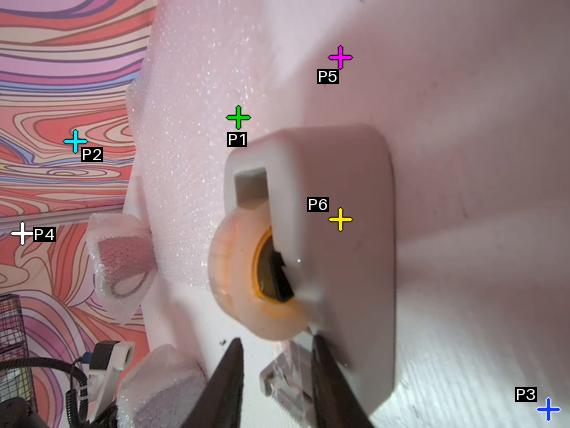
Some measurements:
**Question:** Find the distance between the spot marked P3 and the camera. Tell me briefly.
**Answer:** Roughly 0.076 meters from the viewpoint.

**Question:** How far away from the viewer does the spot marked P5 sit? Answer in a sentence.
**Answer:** It's about 0.111 meters away.

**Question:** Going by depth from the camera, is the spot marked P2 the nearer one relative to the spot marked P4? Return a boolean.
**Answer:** true

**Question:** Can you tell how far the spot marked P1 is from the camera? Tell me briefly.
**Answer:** Around 0.184 meters.

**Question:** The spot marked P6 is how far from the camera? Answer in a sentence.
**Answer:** That's 0.086 meters.

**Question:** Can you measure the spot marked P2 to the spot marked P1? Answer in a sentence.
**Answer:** I get 0.486 meters.

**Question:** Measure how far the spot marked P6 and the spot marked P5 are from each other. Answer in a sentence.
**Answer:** I'd say 0.074 meters.

